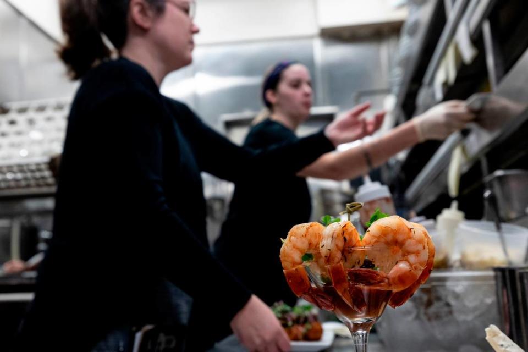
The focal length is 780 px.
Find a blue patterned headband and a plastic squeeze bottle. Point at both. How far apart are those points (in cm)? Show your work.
Blue patterned headband: pixel (274, 78), depth ≈ 304.9 cm
Plastic squeeze bottle: pixel (449, 225), depth ≈ 203.5 cm
Difference across the image ≈ 67.7 cm
Depth difference = 304.9 − 203.5 = 101.4 cm
Total distance = √(difference across the image² + depth difference²) = √(67.7² + 101.4²) = 121.9 cm
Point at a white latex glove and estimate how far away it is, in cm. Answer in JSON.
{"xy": [443, 120], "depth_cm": 237.7}
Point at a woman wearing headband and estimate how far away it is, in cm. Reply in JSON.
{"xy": [293, 189], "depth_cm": 261.5}
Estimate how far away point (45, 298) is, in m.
1.846
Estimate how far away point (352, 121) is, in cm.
244.2
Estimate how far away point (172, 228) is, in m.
1.771
